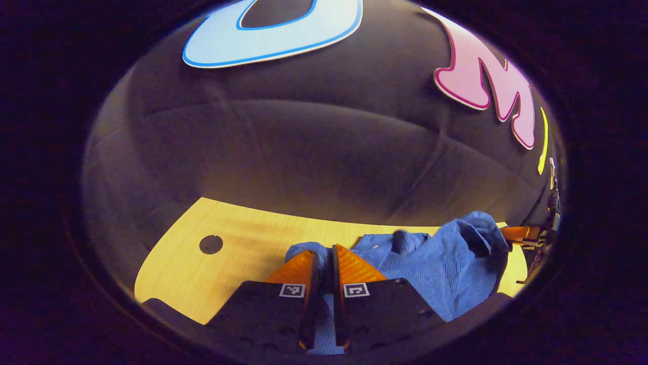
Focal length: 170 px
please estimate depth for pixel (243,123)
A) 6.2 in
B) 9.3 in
A
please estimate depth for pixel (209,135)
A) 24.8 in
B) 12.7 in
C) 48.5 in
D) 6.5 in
D
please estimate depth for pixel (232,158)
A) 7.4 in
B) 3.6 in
A
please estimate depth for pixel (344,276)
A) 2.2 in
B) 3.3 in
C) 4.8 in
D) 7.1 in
B
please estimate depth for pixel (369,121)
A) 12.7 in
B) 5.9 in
B
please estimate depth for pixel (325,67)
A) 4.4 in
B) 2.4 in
A
